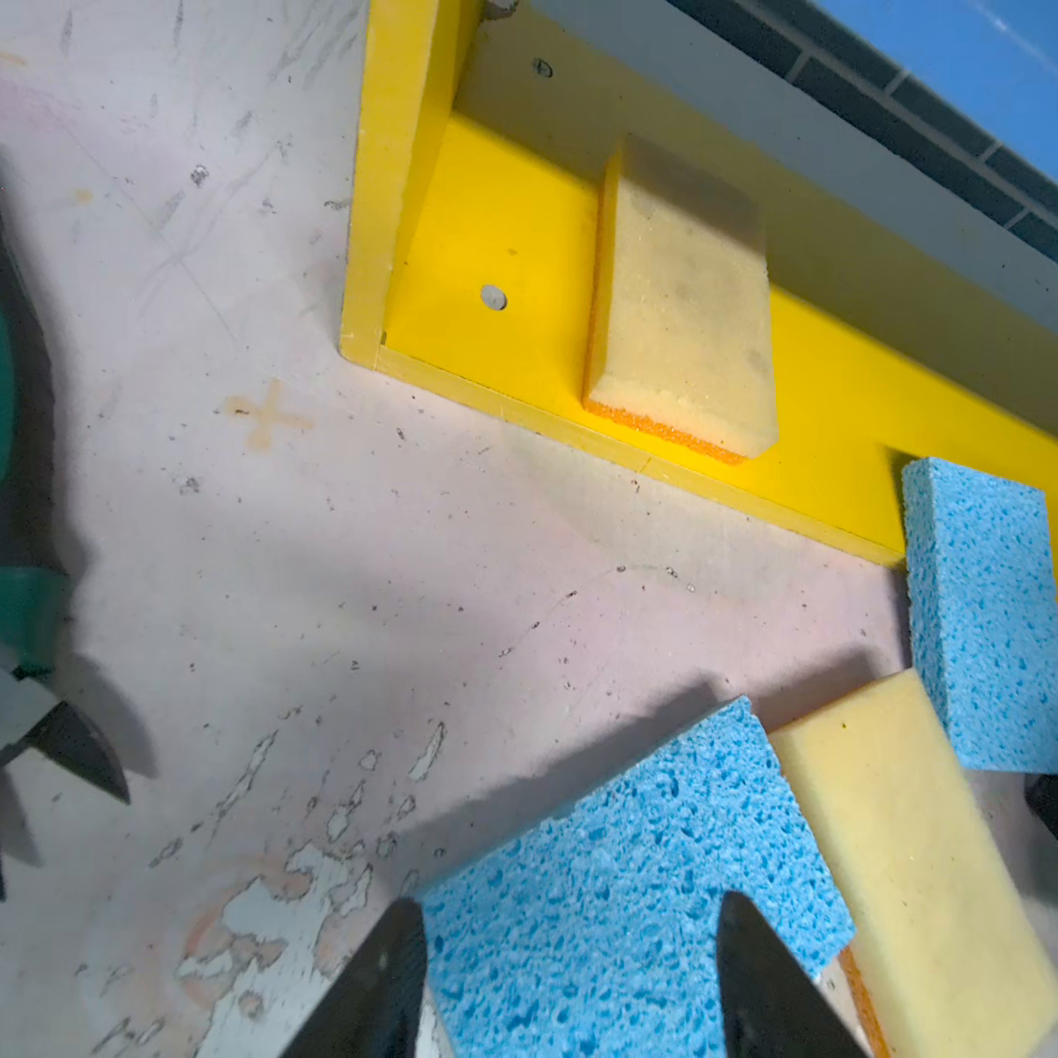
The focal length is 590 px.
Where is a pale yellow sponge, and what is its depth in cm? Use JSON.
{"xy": [966, 989], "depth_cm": 19.2}
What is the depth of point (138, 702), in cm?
14.6
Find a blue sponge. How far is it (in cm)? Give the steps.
Pixel: (978, 534)
Opposite edges: (969, 469), (998, 770)
Size in the image = √((998 − 969)² + (770 − 469)²) = 302 px
True size ≈ 11.8 cm
Distance = focal length × true size / size in the image = 590 × 11.8 / 302 = 23.1 cm
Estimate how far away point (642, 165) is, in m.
0.230
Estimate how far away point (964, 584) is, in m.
0.242
